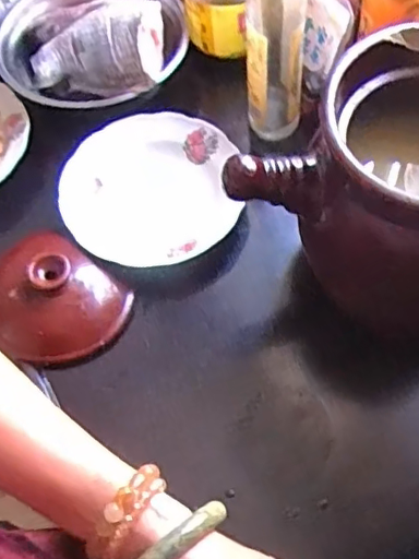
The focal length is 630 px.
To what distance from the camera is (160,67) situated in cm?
74.4

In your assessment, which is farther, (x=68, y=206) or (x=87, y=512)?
(x=68, y=206)

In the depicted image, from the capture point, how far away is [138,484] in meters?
0.374

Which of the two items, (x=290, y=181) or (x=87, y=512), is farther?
(x=290, y=181)

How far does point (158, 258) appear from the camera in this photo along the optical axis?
0.662 meters

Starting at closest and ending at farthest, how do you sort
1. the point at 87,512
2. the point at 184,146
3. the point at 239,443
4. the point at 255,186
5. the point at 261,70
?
the point at 87,512 → the point at 255,186 → the point at 239,443 → the point at 261,70 → the point at 184,146

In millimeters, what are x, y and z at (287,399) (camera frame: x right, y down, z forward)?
(76, 116, 603)

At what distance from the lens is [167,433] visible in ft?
1.987

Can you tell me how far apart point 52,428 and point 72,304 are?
0.248m

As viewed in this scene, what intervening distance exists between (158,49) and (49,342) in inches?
14.79

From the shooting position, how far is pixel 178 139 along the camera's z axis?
0.739 m

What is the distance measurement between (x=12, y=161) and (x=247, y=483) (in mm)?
449

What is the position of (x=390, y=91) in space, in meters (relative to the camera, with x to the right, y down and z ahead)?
(0.160, -0.165, 0.559)

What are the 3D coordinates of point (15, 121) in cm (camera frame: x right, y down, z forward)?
(-23.1, -18.8, 78.4)

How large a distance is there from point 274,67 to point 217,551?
55.2 centimetres

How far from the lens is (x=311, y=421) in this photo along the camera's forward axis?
1.934ft

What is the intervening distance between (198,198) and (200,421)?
0.237 m

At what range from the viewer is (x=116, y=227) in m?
0.698

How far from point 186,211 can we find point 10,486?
1.194 feet

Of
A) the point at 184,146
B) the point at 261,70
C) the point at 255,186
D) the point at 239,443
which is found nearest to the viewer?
the point at 255,186

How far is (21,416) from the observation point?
1.321ft

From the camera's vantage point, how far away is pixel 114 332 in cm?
64.7
